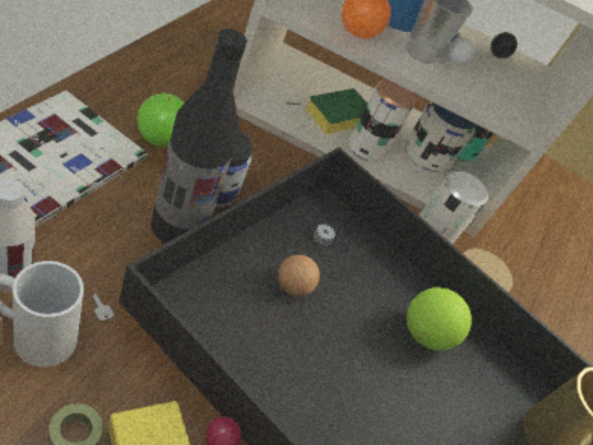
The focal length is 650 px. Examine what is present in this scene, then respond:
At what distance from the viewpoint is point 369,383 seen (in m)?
0.806

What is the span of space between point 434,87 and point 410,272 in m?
0.267

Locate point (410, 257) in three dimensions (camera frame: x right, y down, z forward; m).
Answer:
(0.168, 0.052, 0.969)

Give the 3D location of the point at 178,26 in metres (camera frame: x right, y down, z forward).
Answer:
(-0.215, -0.355, 1.180)

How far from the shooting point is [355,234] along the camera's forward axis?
3.191ft

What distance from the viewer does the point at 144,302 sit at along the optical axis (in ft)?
2.374

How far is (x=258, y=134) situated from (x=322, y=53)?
0.306 meters

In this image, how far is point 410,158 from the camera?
3.672 feet

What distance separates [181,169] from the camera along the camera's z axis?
2.470 ft

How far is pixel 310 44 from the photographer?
128.2 cm

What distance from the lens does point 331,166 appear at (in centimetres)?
99.6

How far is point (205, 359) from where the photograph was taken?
2.250 ft

